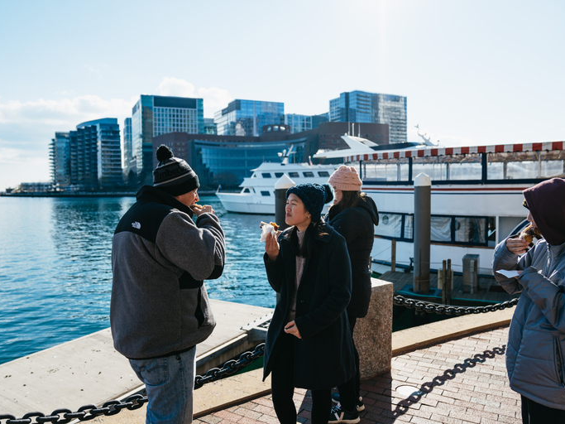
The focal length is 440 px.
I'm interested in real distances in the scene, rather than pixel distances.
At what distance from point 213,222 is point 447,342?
172 inches

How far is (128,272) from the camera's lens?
7.87 feet

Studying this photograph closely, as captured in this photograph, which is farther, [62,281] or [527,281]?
[62,281]

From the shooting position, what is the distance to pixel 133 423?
3.65m

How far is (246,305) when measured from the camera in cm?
1109

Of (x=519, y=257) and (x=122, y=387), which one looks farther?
(x=122, y=387)

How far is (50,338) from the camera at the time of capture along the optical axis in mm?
13233

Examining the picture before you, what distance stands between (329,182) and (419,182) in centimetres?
836

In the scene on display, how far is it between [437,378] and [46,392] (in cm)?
548

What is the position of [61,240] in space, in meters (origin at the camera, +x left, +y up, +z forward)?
(19.85, -2.57, 38.74)

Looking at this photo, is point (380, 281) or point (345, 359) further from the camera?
point (380, 281)

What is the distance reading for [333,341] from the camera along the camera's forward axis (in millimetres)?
3029

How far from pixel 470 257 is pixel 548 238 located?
1034 centimetres

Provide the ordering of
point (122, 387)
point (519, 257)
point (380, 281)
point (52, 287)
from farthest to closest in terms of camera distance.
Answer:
point (52, 287) → point (122, 387) → point (380, 281) → point (519, 257)

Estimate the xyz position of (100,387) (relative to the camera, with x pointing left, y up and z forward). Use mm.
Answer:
(2751, -2645, 6531)

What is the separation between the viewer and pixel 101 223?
5521 cm

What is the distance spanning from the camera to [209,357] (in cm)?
783

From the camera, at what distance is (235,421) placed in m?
3.74

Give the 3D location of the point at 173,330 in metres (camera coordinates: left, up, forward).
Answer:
(0.62, -0.66, 2.45)

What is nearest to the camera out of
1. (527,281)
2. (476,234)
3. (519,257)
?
(527,281)

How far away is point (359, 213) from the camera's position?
3797 mm

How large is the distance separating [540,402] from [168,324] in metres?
2.07

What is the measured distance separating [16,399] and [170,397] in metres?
5.21
